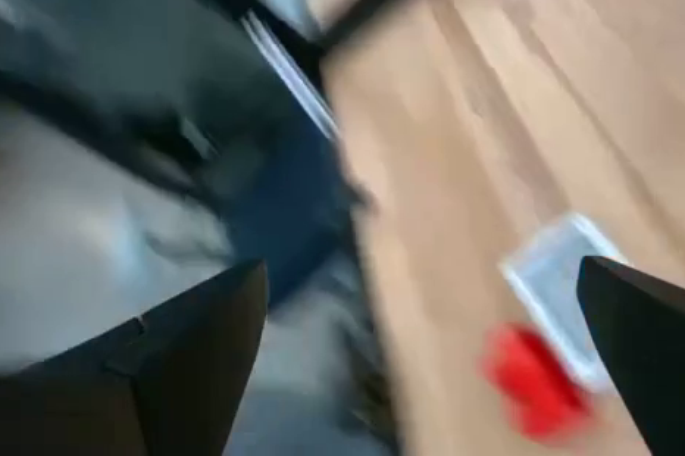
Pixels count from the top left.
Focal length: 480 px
Q1. What's the brick at (535, 377)'s width in m?
A1. 0.039 m

Q2. distance camera the brick at (535, 377)
In m, please.
A2. 0.279 m

